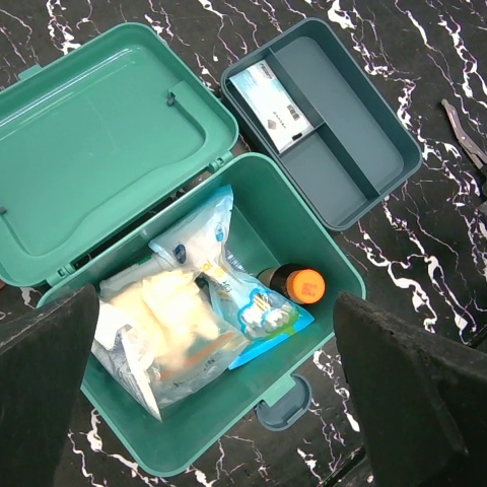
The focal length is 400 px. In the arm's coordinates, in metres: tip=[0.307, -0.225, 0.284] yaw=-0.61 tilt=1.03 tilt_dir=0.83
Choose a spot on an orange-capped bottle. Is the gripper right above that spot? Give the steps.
Orange-capped bottle: pixel (296, 281)
Going straight down, the gripper lands at: (168, 300)
Error right in the image ≈ 0.104 m
Error up in the image ≈ 0.017 m
Image right, in the arm's axes = (cos(yaw), sin(yaw)) = (cos(-0.61), sin(-0.61)) = (0.820, -0.573)
Image up, in the arm's axes = (-sin(yaw), cos(yaw)) = (0.573, 0.820)
Move = error right × image right + error up × image up = 0.104 × (0.820, -0.573) + 0.017 × (0.573, 0.820) = (0.095, -0.046) m
Goal = tip + move = (0.307, -0.225) + (0.095, -0.046) = (0.402, -0.271) m
Length of the move = √(0.095² + (-0.046)²) = 0.106 m
Lined up (within 0.02 m)? 0.106 ≥ 0.02, so no
